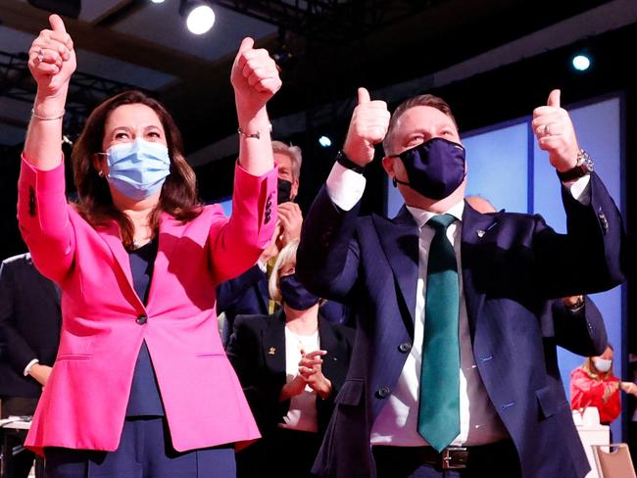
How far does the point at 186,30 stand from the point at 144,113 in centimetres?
752

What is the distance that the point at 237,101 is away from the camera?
1.89 m

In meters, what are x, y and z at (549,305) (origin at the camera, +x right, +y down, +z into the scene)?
(0.52, 0.15, 1.98)

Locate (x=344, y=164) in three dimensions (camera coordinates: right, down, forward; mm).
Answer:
(55, -159, 1864)

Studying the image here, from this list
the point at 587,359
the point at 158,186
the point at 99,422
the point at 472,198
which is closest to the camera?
the point at 99,422

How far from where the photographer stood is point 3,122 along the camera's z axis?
12.3m

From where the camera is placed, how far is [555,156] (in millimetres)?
1794

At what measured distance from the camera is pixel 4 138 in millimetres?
13008

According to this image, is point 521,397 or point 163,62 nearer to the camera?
point 521,397

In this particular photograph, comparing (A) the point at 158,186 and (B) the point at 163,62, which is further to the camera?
(B) the point at 163,62

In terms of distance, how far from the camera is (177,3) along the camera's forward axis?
28.3ft

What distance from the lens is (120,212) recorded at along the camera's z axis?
2.05m

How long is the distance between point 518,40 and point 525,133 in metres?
0.87

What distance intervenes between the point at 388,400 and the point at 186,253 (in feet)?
1.78

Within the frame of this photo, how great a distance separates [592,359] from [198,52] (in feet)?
18.0

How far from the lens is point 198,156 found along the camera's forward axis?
12312mm

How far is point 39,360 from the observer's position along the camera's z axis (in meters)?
3.77

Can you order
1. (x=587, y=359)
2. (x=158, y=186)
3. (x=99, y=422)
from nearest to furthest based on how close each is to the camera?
1. (x=99, y=422)
2. (x=158, y=186)
3. (x=587, y=359)

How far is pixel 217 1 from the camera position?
7.85 metres

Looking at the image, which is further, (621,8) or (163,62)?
(163,62)

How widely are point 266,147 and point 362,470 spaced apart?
713 millimetres

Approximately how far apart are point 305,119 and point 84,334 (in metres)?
8.74

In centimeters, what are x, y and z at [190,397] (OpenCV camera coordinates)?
(-26, 32, 179)
